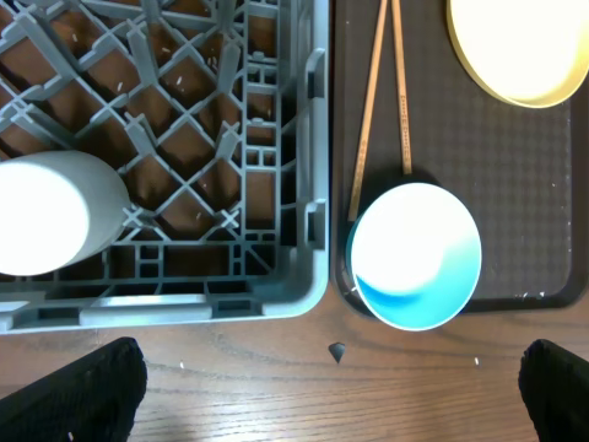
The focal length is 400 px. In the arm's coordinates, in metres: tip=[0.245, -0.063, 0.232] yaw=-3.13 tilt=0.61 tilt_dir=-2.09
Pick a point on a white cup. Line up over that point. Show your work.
White cup: at (37, 208)
Spot straight below the gripper: (229, 281)
Offset right in the picture ≈ -0.101 m
Offset up in the picture ≈ 0.044 m
Picture right, in the arm's axes = (cos(yaw), sin(yaw)) = (cos(-3.13), sin(-3.13)) = (-1.000, -0.012)
Picture up, in the arm's axes = (-sin(yaw), cos(yaw)) = (0.012, -1.000)
Move = offset right × picture right + offset up × picture up = -0.101 × (-1.000, -0.012) + 0.044 × (0.012, -1.000) = (0.102, -0.043) m
Goal = tip + move = (0.245, -0.063) + (0.102, -0.043) = (0.347, -0.106) m
Length of the move = √(0.102² + (-0.043)²) = 0.111 m
Lined up before moving (within 0.02 m)? 0.111 ≥ 0.02, so no
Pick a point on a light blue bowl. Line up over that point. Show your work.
Light blue bowl: at (414, 243)
Spot straight below the gripper: (229, 281)
Offset right in the picture ≈ 0.164 m
Offset up in the picture ≈ 0.029 m
Picture right, in the arm's axes = (cos(yaw), sin(yaw)) = (cos(-3.13), sin(-3.13)) = (-1.000, -0.012)
Picture up, in the arm's axes = (-sin(yaw), cos(yaw)) = (0.012, -1.000)
Move = offset right × picture right + offset up × picture up = 0.164 × (-1.000, -0.012) + 0.029 × (0.012, -1.000) = (-0.164, -0.031) m
Goal = tip + move = (0.245, -0.063) + (-0.164, -0.031) = (0.081, -0.094) m
Length of the move = √((-0.164)² + (-0.031)²) = 0.167 m
Lined up before moving (within 0.02 m)? 0.167 ≥ 0.02, so no
